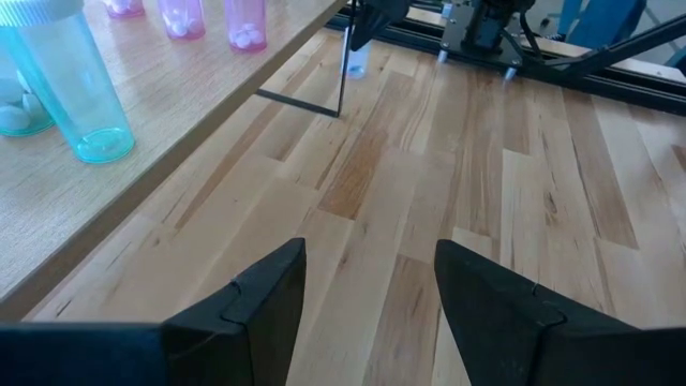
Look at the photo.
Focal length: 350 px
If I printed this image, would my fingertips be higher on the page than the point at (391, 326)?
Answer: yes
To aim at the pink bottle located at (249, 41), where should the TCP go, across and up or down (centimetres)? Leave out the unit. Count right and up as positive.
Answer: [-6.8, +7.2]
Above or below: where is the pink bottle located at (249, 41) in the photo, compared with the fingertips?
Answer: above
